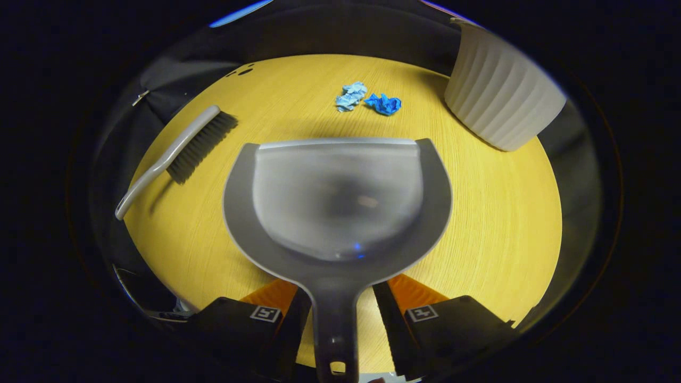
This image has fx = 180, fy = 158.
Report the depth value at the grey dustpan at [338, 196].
0.165 metres
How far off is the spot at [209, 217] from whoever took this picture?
0.157 metres
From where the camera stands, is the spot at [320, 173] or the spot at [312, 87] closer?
The spot at [320, 173]
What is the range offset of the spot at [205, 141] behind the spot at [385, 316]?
0.096 metres
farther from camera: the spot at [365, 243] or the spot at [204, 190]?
The spot at [204, 190]
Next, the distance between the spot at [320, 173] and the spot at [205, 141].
0.188 metres
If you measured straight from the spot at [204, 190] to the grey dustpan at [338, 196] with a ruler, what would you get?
0.179 metres
